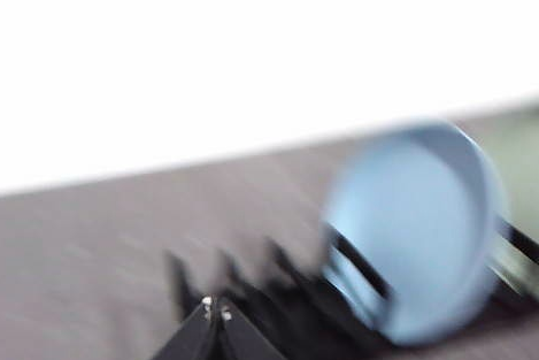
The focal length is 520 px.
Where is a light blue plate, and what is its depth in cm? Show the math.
Position in the image: (418, 201)
Edges: (380, 138), (471, 318)
Size in pixels = √((471 - 380)² + (318 - 138)²) = 202 px
Physical size ≈ 19.4 cm
Depth = focal length × physical size / size in pixels = 520 × 19.4 / 202 = 49.9 cm
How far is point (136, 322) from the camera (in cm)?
52.7
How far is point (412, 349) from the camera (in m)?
0.483
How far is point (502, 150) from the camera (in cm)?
56.5
